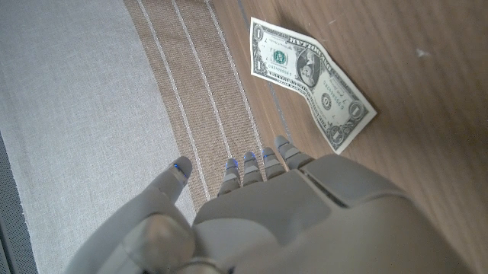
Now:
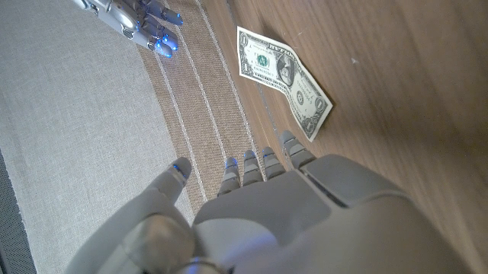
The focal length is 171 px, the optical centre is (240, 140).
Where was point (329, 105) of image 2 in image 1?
[371, 112]
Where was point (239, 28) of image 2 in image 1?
[253, 19]
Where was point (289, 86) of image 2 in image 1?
[311, 87]
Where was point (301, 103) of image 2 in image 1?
[327, 108]
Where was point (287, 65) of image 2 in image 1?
[310, 62]
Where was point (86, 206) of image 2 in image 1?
[89, 209]
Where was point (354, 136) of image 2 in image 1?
[406, 154]
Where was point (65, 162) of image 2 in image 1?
[69, 163]
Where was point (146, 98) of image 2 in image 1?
[151, 98]
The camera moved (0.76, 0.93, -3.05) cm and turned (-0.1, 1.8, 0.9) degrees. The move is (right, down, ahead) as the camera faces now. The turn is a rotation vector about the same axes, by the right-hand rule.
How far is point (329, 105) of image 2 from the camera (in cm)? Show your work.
Same point in image 1: (371, 112)
Lens distortion: small
Corrected for the turn = (371, 112) rotated by (0.1, -1.8, -0.9) degrees = (362, 110)
Disparity in x = 362 - 329 = 33 px
Pixels from centre = 362 - 240 = 122 px
Depth = (focal length × move right - pixels from centre × move ahead) / disparity = (171 × 0.76 - 122 × (-3.05)) / 33 = (129.96 - (-372.1)) / 33 = 502.06 / 33 = 15.2 cm
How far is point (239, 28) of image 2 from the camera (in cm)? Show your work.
Same point in image 1: (253, 19)
Lens distortion: small, but non-square pixels can throw off triangulation
Depth ≈ 21.2 cm
